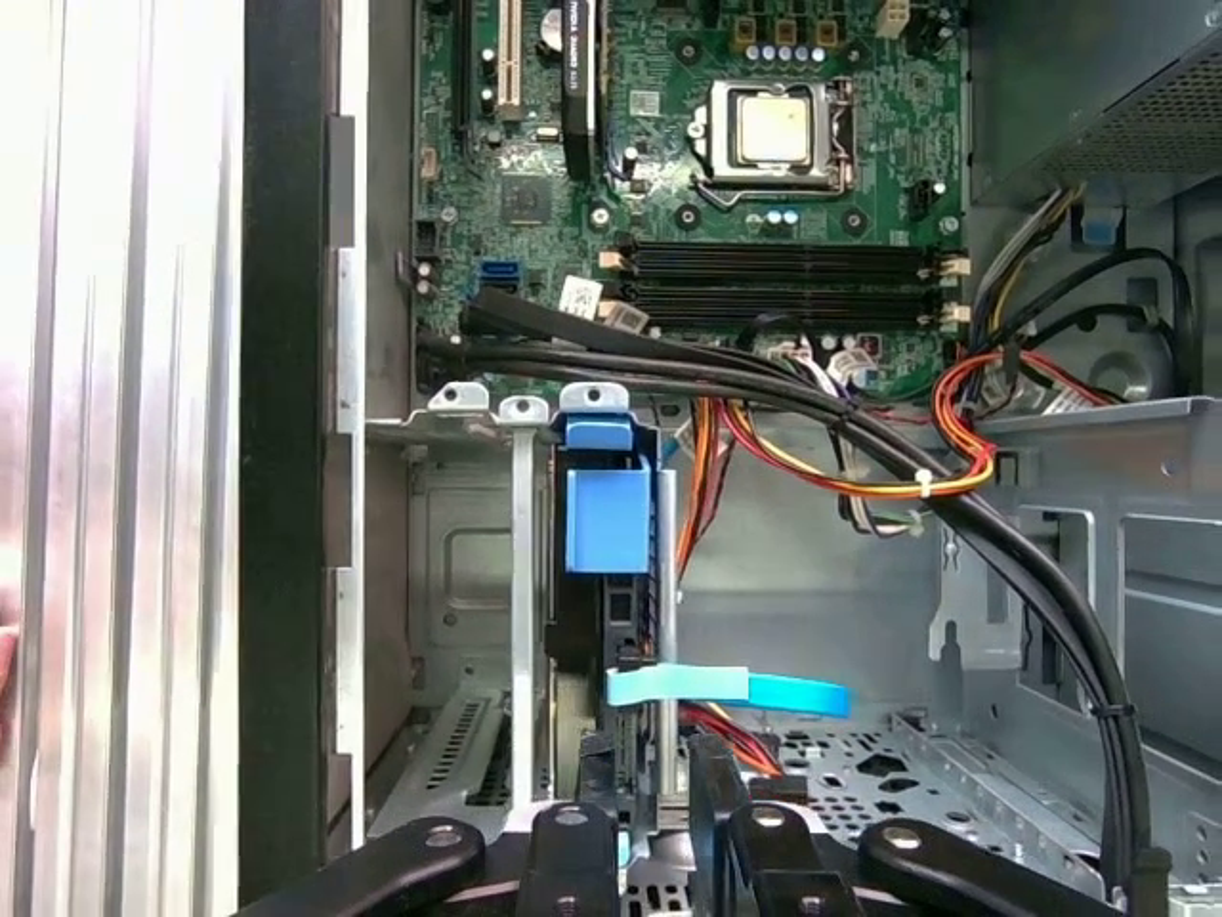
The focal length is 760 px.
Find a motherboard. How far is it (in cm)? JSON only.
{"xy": [694, 170], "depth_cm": 33.3}
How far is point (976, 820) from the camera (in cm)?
25.2
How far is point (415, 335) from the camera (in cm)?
32.1
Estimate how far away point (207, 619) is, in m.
0.341
